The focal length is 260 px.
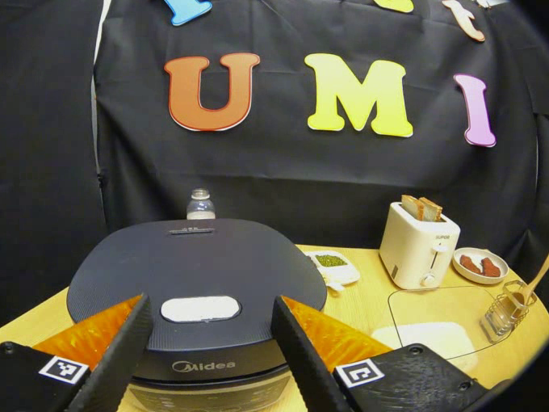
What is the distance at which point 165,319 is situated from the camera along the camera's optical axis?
0.432 ft

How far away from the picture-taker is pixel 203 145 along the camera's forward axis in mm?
700

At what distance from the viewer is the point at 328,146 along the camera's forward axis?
0.70m

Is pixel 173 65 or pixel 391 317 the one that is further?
pixel 173 65

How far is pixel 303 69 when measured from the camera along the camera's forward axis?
65.1cm

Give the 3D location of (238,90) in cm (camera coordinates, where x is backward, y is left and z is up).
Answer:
(-66.0, 8.9, 37.3)

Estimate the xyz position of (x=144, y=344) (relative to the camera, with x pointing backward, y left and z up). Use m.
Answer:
(-0.107, 0.065, -0.086)

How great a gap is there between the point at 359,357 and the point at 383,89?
786 mm

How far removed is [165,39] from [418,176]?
36.92 inches

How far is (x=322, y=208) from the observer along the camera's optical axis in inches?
29.28

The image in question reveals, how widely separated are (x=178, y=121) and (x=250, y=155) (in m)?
0.24

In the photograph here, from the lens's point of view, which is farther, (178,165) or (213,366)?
(178,165)

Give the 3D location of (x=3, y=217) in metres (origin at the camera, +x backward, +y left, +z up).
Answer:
(-0.407, 0.728, -0.043)

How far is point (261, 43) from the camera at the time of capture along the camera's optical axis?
632 millimetres

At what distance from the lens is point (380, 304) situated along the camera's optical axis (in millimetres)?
411

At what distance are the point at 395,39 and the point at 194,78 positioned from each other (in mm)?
671

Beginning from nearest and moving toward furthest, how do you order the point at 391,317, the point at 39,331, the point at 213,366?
the point at 213,366 < the point at 39,331 < the point at 391,317

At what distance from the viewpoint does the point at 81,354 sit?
0.214ft

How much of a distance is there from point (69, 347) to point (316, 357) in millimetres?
104

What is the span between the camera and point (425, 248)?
415 millimetres

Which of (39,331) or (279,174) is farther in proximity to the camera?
(279,174)

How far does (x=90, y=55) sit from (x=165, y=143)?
495mm

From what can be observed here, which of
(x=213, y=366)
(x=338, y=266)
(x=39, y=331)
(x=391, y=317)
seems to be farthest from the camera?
(x=338, y=266)
